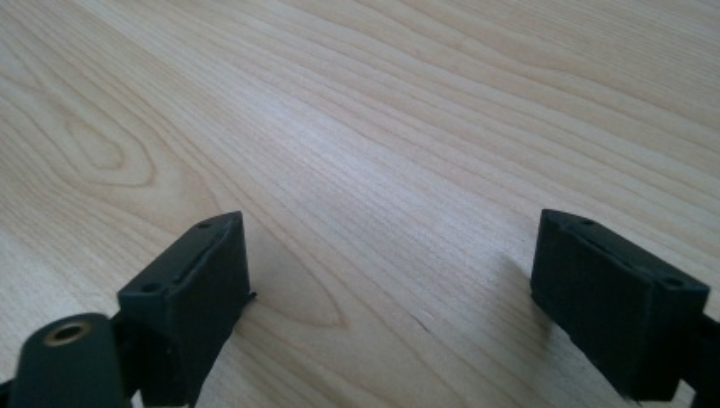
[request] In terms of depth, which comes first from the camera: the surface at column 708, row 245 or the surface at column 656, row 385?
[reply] The surface at column 656, row 385.
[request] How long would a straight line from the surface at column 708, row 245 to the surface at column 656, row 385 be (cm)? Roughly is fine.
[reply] 7 centimeters.
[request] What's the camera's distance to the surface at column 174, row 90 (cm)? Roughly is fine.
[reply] 14 centimeters.
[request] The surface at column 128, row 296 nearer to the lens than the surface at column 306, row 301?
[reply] Yes.
